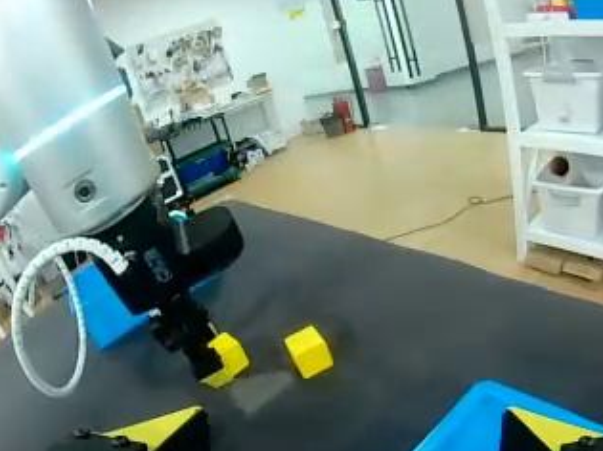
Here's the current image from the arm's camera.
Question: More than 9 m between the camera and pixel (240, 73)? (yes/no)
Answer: No

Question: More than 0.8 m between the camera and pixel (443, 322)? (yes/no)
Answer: No

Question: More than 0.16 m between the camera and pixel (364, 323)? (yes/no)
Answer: Yes

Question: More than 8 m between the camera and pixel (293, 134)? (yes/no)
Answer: No

